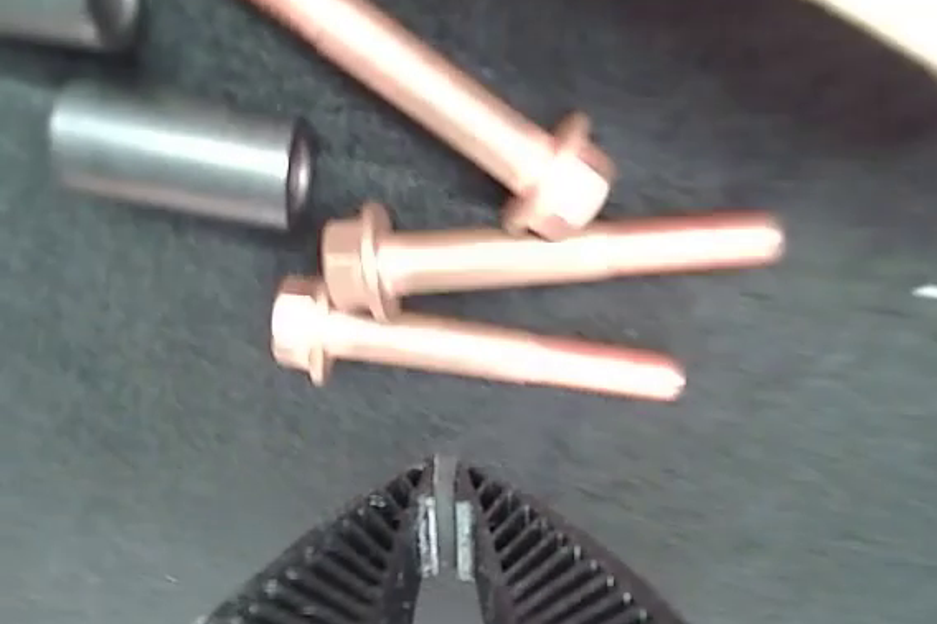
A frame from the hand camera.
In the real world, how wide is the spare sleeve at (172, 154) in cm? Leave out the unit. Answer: 1.9
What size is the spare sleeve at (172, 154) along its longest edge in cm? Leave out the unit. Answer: 4.3
